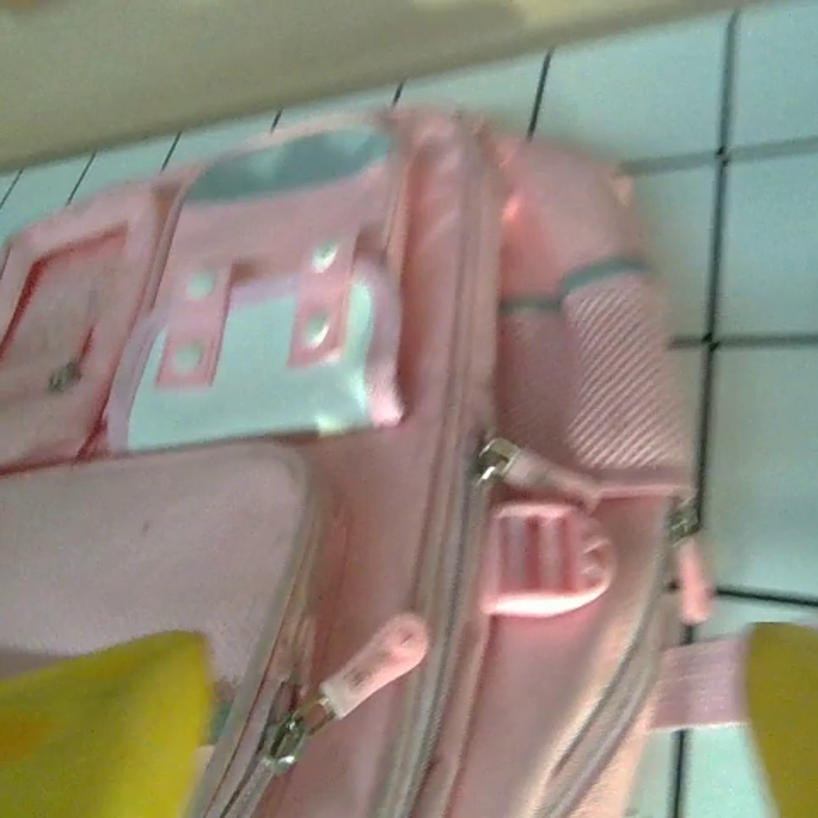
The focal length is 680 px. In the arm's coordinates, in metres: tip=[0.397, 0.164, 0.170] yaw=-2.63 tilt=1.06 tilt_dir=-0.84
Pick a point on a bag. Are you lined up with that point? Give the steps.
Bag: pixel (377, 333)
Going straight down, the gripper lands at: (632, 745)
Error right in the picture ~ -0.058 m
Error up in the picture ~ 0.127 m
Picture right, in the arm's axes = (cos(yaw), sin(yaw)) = (cos(-2.63), sin(-2.63)) = (-0.872, -0.490)
Picture up, in the arm's axes = (-sin(yaw), cos(yaw)) = (0.490, -0.872)
Move = error right * picture right + error up * picture up = -0.058 * (-0.872, -0.490) + 0.127 * (0.490, -0.872) = (0.113, -0.082) m
Target = tip + move = (0.397, 0.164) + (0.113, -0.082) = (0.510, 0.082) m
Length of the move = sqrt(0.113**2 + (-0.082)**2) = 0.140 m
Lined up (within 0.02 m)? 0.140 >= 0.02, so no
